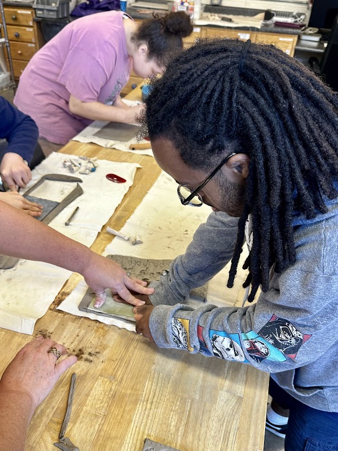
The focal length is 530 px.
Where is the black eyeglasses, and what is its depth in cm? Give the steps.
Position in the image: (194, 194)
Edges: (182, 203), (237, 152)
Size in pixels = sqrt((237 - 182)^2 + (203 - 152)^2) = 75 px
True size ≈ 15.3 cm
Depth = focal length * true size / size in pixels = 530 * 15.3 / 75 = 108.1 cm
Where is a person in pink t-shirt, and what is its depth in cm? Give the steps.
Position in the image: (94, 69)
Edges: (25, 113), (184, 13)
Size in pixels = sqrt((184 - 25)^2 + (113 - 13)^2) = 188 px
True size ≈ 64.2 cm
Depth = focal length * true size / size in pixels = 530 * 64.2 / 188 = 181.0 cm
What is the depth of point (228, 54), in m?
0.920
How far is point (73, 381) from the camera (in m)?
1.050
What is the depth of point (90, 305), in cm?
118.3
